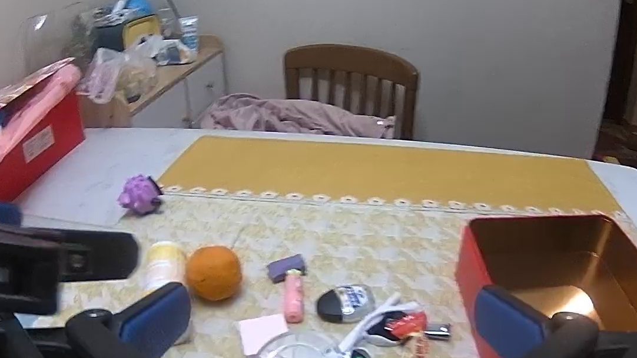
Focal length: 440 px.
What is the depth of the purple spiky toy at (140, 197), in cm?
56.4
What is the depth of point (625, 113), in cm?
274.5
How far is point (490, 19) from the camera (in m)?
1.208
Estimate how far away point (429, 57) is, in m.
1.290
